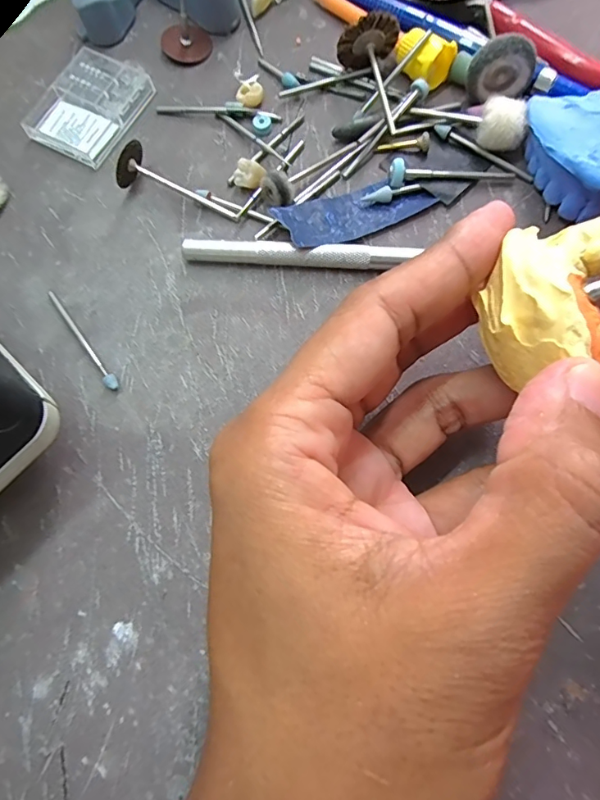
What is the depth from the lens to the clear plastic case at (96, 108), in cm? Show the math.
Edges: (128, 61), (58, 152)
True span across the line of sight ≈ 4.6 cm
Apparent span = √((128 - 58)² + (152 - 61)²) = 115 px
Focal length ≈ 470 px
Distance from the camera = focal length · true span / apparent span = 470 · 4.6 / 115 = 18.8 cm
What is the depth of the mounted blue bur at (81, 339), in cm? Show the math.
Edges: (49, 290), (117, 391)
True span across the line of sight ≈ 4.2 cm
Apparent span = √((117 - 49)² + (391 - 290)²) = 122 px
Distance from the camera = focal length · true span / apparent span = 470 · 4.2 / 122 = 16.2 cm
